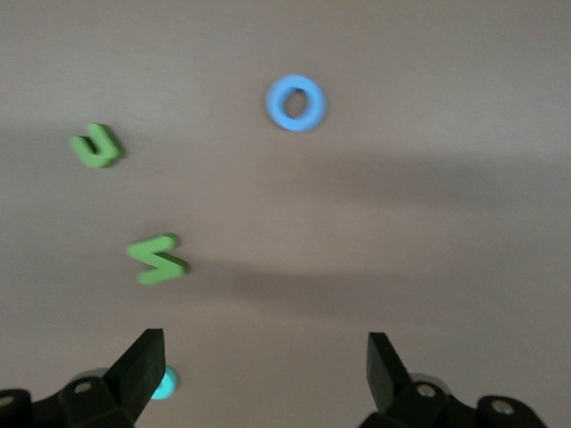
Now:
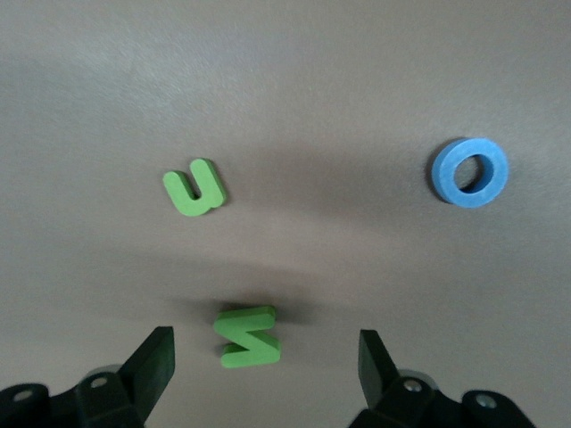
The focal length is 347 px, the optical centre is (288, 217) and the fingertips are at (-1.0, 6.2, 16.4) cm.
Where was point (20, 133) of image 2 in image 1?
out of view
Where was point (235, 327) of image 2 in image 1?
[143, 250]
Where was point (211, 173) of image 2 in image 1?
[106, 134]
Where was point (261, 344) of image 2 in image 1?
[167, 262]
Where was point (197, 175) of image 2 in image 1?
[95, 136]
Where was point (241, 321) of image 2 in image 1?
[145, 244]
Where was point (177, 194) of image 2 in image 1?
[79, 151]
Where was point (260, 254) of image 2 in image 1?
[154, 191]
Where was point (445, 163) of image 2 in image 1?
[274, 97]
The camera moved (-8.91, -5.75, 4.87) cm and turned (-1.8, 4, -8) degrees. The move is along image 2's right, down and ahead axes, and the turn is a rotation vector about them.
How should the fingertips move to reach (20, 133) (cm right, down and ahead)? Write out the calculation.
In image 1: out of view, so can't triangulate
Depth by eye ≈ 16.2 cm
Right of the camera ≈ -12.7 cm
Down from the camera ≈ -4.0 cm
Offset = (right, down, depth) - fingertips = (-12.7, -4.0, 16.2) - (-1.0, 6.2, 16.4) = (-11.7, -10.2, -0.2) cm
Between the fingers? no
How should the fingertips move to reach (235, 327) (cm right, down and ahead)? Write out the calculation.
In image 1: (143, 250)
Lens distortion: small
Without the rotation = (143, 250) rotated by (1.8, -4, 8) degrees = (111, 217)
Parallax in x = 111 - 235 = -124 px
Pixels from centre = 111 - 288 = -177 px
Depth = (focal length × move right - pixels from centre × move ahead) / parallax = (347 × (-8.91) - (-177) × 4.87) / (-124) = (-3091.77 - (-861.99)) / (-124) = -2229.78 / (-124) = 18.0 cm
Right of the camera = (x - centre x) × depth / focal length = (235 - 288) × 18.0 / 347 = -2.7 cm
Down from the camera = (y - centre y) × depth / focal length = (327 - 217) × 18.0 / 347 = 5.7 cm
Offset = (right, down, depth) - fingertips = (-2.7, 5.7, 18.0) - (-1.0, 6.2, 16.4) = (-1.7, -0.5, 1.6) cm
Between the fingers? no
